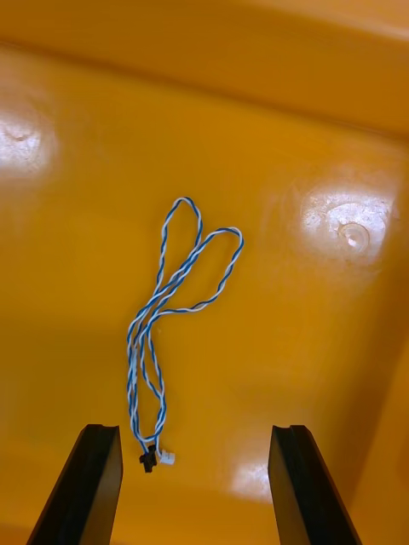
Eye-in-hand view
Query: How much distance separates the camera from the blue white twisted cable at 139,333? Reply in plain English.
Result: The camera is separated from the blue white twisted cable at 139,333 by 18.3 centimetres.
